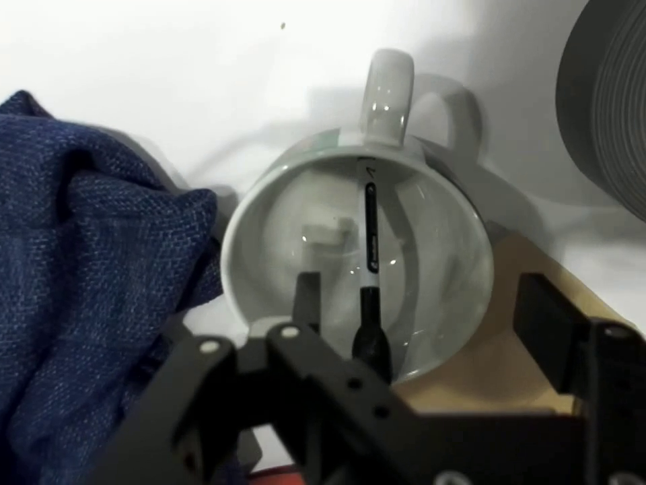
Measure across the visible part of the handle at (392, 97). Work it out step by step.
Physical span ≈ 2.0 cm
Edges: (364, 93), (411, 101)
Apparent span = √((411 - 364)² + (101 - 93)²) = 48 px
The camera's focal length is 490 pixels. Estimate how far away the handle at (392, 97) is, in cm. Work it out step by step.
Distance from the camera = focal length · physical span / apparent span = 490 · 2.0 / 48 = 20.4 cm
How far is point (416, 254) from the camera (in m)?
0.285
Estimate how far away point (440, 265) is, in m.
0.272
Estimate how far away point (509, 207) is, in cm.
29.0
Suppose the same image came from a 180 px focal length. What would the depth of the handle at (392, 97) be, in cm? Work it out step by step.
Distance from the camera = focal length · physical span / apparent span = 180 · 2.0 / 48 = 7.5 cm
